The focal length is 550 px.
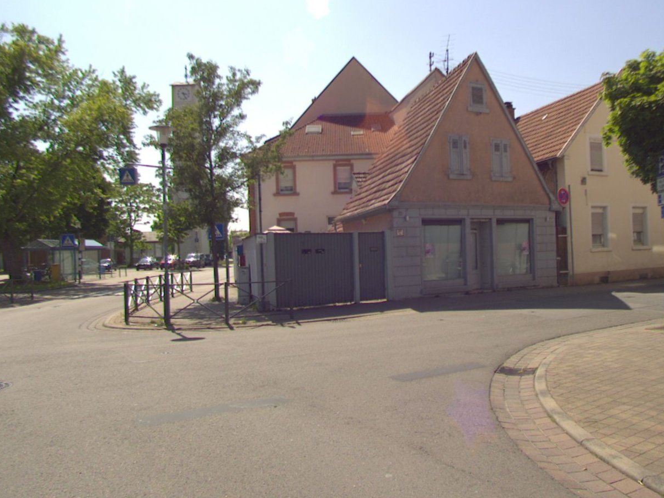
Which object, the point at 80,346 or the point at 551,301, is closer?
the point at 80,346

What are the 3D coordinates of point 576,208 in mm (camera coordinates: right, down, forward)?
(8868, -1440, 19437)

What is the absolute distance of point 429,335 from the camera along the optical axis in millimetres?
9953

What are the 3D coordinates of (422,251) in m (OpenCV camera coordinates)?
(2.76, 0.08, 16.56)

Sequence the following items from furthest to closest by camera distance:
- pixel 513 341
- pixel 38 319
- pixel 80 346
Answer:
pixel 38 319, pixel 80 346, pixel 513 341

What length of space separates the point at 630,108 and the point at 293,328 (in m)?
7.68

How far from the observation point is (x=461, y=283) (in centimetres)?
1725

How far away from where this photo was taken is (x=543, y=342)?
906 cm

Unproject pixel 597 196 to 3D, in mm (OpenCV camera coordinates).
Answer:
(9877, -1898, 19943)

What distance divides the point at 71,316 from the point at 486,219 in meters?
13.2

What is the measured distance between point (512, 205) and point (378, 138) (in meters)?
19.1

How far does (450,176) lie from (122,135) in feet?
74.1

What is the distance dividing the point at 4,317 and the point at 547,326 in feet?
51.4

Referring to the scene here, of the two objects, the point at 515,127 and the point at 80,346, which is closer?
the point at 80,346

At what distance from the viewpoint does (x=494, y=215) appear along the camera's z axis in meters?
17.8

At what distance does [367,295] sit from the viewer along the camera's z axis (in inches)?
621

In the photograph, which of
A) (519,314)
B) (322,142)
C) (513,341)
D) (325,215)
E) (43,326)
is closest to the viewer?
(513,341)

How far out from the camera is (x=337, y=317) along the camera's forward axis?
1362 centimetres

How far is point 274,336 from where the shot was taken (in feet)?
33.9

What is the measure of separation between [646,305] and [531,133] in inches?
487

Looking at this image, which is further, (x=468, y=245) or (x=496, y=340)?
(x=468, y=245)

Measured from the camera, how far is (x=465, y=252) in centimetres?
1731

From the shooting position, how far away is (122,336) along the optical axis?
11777 millimetres
